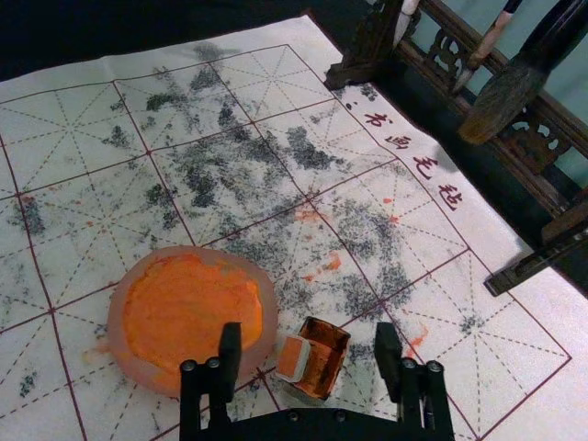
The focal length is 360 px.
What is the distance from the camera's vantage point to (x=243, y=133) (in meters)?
0.33

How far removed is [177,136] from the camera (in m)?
0.32

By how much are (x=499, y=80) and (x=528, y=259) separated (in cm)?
12.9

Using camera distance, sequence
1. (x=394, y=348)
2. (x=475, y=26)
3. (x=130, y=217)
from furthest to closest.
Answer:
(x=475, y=26) → (x=130, y=217) → (x=394, y=348)

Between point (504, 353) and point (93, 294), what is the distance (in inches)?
11.23

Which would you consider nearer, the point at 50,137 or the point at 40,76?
the point at 50,137

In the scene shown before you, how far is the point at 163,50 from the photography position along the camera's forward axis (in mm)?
379

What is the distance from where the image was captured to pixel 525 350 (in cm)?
25.5

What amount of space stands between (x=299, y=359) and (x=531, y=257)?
7.33 inches

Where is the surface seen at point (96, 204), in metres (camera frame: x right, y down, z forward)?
(-0.148, -0.012, 0.272)

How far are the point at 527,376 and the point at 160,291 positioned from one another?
0.825ft

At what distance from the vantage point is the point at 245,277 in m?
0.24

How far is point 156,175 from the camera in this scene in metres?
0.29

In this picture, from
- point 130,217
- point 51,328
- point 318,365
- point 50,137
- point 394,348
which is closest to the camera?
point 394,348

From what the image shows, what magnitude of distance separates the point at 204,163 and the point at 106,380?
0.575 feet

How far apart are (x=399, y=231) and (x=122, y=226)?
214 millimetres

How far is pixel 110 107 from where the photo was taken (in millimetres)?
324

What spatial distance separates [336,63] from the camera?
0.37m

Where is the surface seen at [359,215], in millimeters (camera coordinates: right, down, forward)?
(55, -4, 295)

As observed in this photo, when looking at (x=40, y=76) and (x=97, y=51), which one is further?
(x=97, y=51)

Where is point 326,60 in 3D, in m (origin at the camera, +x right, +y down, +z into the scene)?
(0.039, -0.182, 0.408)

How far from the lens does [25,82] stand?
12.78 inches

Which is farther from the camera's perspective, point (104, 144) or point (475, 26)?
point (475, 26)
